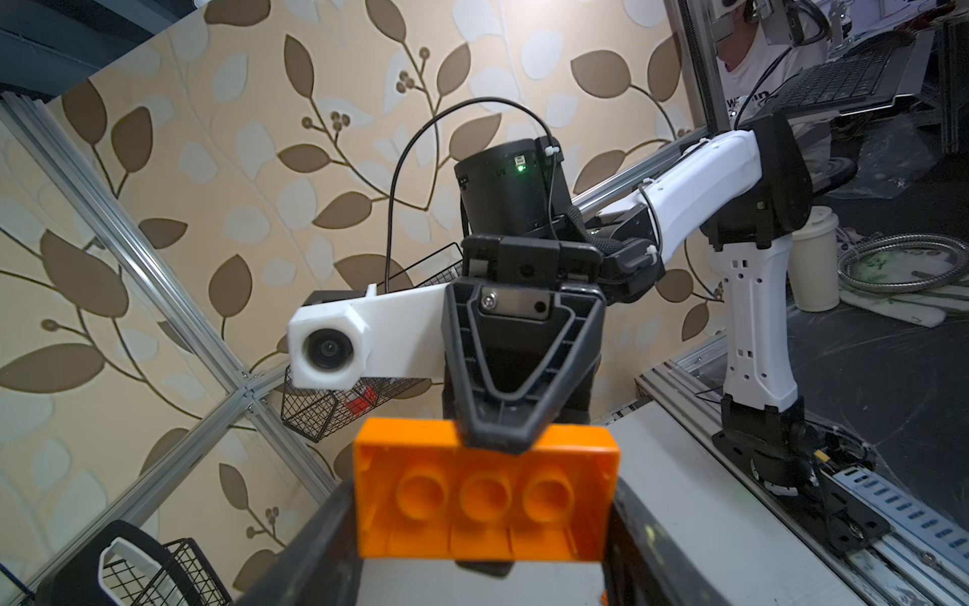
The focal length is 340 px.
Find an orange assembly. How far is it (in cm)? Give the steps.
Location: (449, 501)
Endpoints: (354, 487), (613, 494)
Size in pixels = sqrt((613 - 354)**2 + (494 - 487)**2) = 259 px
True size ~ 6.3 cm
Distance = focal length * true size / size in pixels = 340 * 6.3 / 259 = 8.3 cm
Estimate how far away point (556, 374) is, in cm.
10.2
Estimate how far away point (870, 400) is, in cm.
50.0
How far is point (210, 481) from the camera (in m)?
0.53
